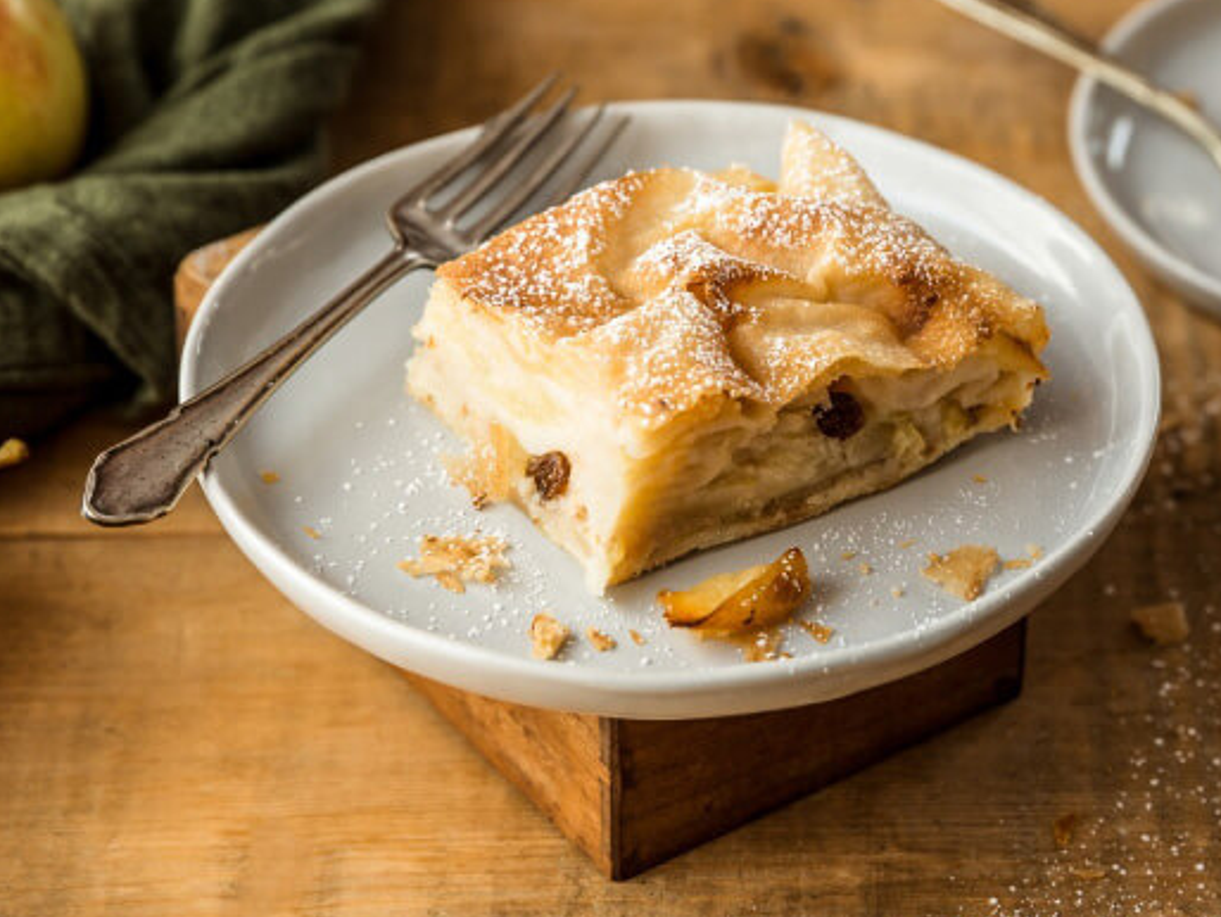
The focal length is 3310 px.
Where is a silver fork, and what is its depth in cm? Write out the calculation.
Pixel: (416, 245)
Edge pixels: (89, 516), (602, 108)
Span in pixels = √((602 − 89)² + (516 − 108)²) = 655 px
Physical span ≈ 14.0 cm
Distance from the camera = focal length × physical span / span in pixels = 3310 × 14.0 / 655 = 70.7 cm
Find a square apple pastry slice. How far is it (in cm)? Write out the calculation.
Pixel: (716, 355)
Edge pixels: (412, 393), (1044, 317)
Span in pixels = √((1044 − 412)² + (393 − 317)²) = 637 px
Physical span ≈ 12.6 cm
Distance from the camera = focal length × physical span / span in pixels = 3310 × 12.6 / 637 = 65.5 cm
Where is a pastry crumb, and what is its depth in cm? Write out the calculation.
Pixel: (742, 597)
Edge pixels: (663, 618), (808, 578)
Span in pixels = √((808 − 663)² + (618 − 578)²) = 150 px
Physical span ≈ 2.8 cm
Distance from the camera = focal length × physical span / span in pixels = 3310 × 2.8 / 150 = 61.8 cm
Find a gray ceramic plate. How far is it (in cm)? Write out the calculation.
Pixel: (851, 552)
Edge pixels: (203, 481), (1150, 438)
Span in pixels = √((1150 − 203)² + (481 − 438)²) = 948 px
Physical span ≈ 18.9 cm
Distance from the camera = focal length × physical span / span in pixels = 3310 × 18.9 / 948 = 66.0 cm
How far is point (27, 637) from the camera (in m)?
0.70
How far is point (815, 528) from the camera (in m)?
0.66
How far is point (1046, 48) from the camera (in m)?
0.89
